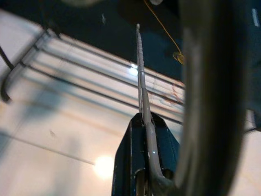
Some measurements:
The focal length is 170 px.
Depth to point x=111, y=61, please.
A: 98.6 centimetres
B: 356.4 centimetres
C: 187.4 centimetres
A: 98.6 centimetres
Out of point x=80, y=100 and point x=122, y=162, which one is the farther away?
A: point x=122, y=162
B: point x=80, y=100
B: point x=80, y=100
How far does the camera sit from point x=189, y=162?
A: 22.5 centimetres
B: 5.5 centimetres
C: 11.1 centimetres
D: 45.2 centimetres
B: 5.5 centimetres
Does point x=144, y=127 appear deeper in the image than point x=48, y=156?
A: Yes
B: No
B: No
need distance point x=119, y=170 to point x=122, y=162
Give it in cm.
0.4 centimetres
